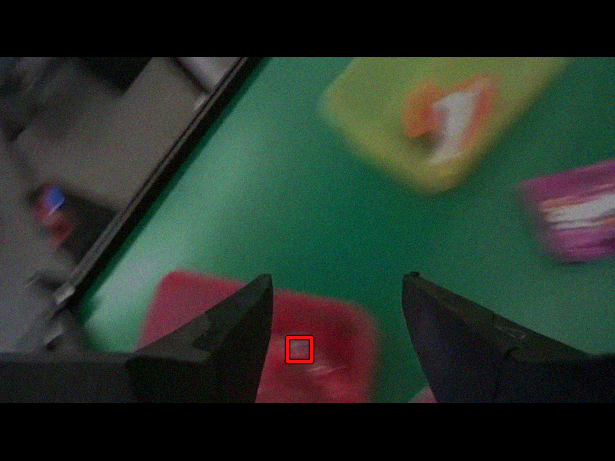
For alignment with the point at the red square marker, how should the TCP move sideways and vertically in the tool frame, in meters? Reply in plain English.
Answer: I'd say 0.018 metres left and 0.106 metres down.
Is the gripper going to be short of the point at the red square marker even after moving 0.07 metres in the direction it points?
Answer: yes
